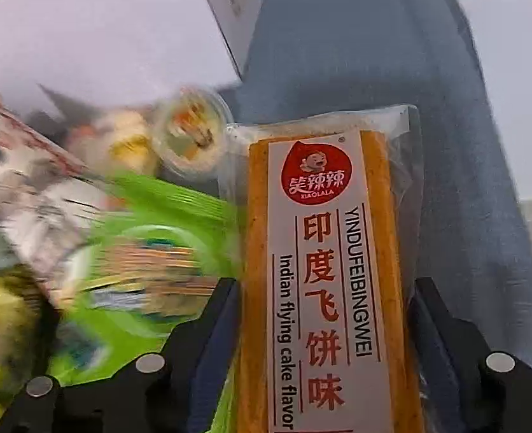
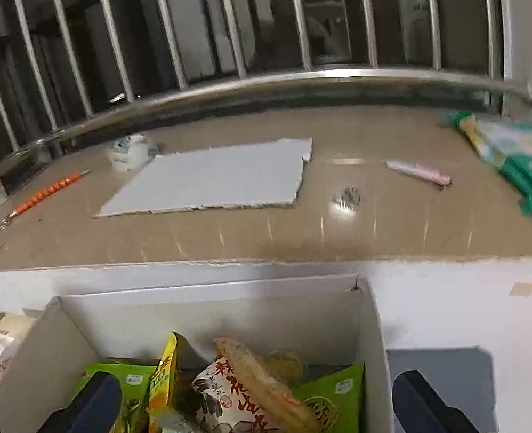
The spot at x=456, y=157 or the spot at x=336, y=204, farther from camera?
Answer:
the spot at x=456, y=157
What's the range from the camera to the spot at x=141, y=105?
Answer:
64.4 centimetres
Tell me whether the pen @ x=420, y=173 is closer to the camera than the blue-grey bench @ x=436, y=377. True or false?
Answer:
false
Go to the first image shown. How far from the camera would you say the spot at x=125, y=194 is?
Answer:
16.0 centimetres
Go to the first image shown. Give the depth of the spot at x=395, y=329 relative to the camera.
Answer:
10.3 centimetres
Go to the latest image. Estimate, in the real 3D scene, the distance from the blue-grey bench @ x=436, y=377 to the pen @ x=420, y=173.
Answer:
22.5 centimetres
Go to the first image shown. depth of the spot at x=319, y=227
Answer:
13.0 centimetres
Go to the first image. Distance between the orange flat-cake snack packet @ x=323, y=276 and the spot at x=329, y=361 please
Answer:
2.7 centimetres
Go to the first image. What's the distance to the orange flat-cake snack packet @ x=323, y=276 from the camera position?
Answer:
12.0 centimetres
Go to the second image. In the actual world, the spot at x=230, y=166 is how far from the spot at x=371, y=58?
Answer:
35.2 centimetres
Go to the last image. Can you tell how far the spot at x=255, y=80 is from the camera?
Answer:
59.6 centimetres
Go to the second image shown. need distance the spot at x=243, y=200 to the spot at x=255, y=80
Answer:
34.9 centimetres
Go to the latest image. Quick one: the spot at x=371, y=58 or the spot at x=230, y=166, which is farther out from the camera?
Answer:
the spot at x=371, y=58
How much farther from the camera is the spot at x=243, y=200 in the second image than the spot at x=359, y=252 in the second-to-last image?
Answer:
23.0 centimetres
